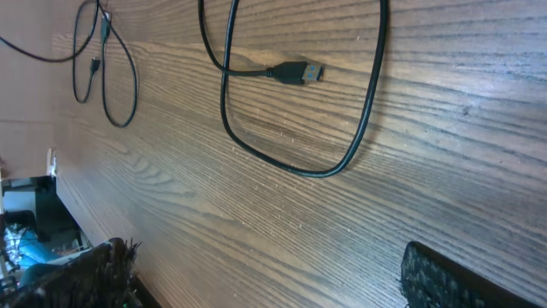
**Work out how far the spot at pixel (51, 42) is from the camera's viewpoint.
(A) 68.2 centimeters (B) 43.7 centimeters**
A

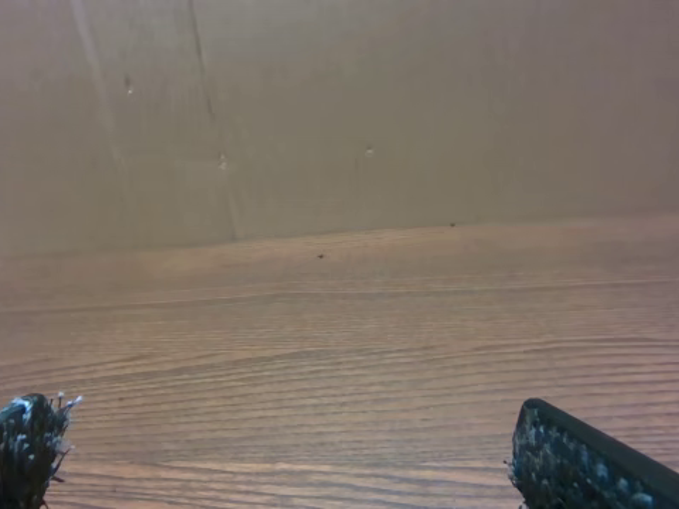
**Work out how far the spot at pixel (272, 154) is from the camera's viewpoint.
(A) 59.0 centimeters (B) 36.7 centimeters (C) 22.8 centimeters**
A

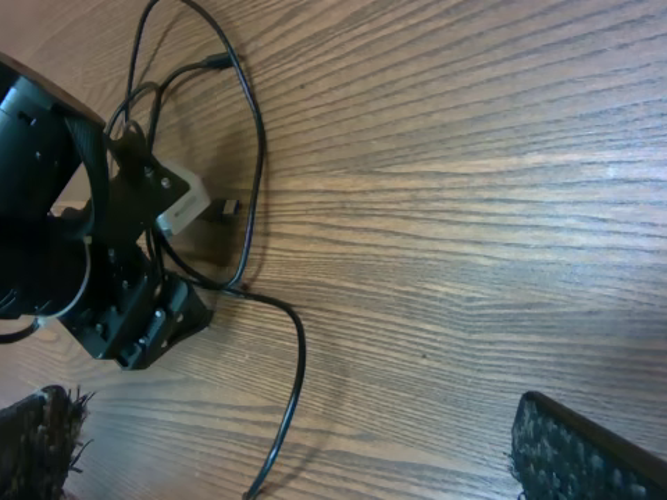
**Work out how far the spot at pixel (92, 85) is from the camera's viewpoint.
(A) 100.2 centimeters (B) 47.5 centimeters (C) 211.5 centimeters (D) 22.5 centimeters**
B

